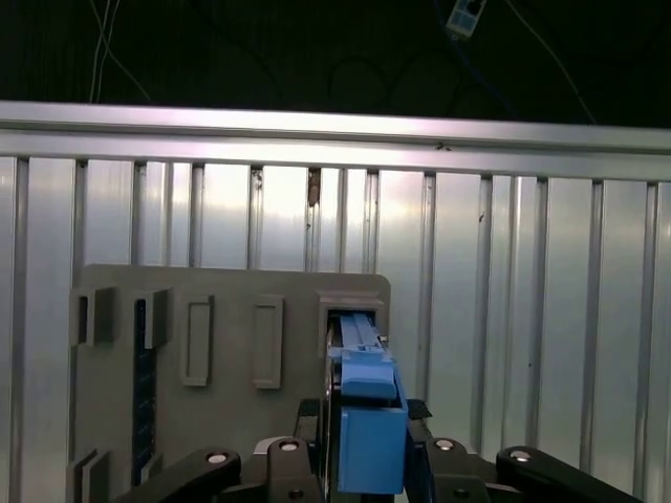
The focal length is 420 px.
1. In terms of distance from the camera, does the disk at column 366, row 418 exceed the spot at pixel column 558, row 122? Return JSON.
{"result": false}
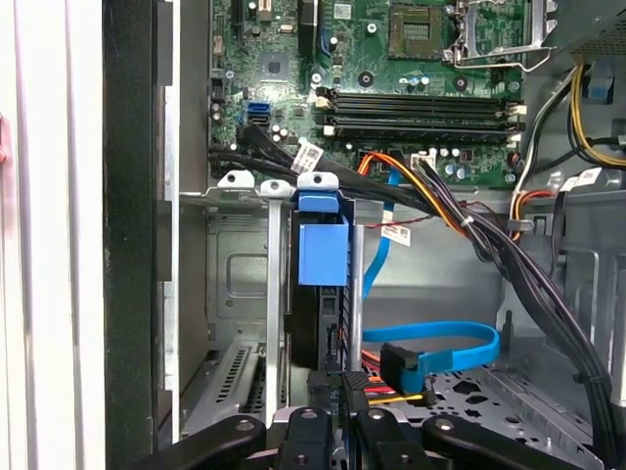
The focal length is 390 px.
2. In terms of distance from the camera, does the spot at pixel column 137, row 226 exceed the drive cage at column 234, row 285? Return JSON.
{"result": false}
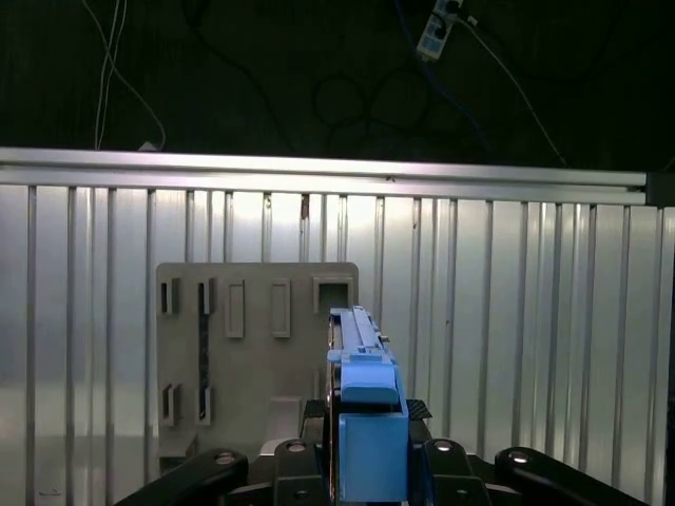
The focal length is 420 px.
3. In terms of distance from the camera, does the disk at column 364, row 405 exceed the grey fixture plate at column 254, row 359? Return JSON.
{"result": false}
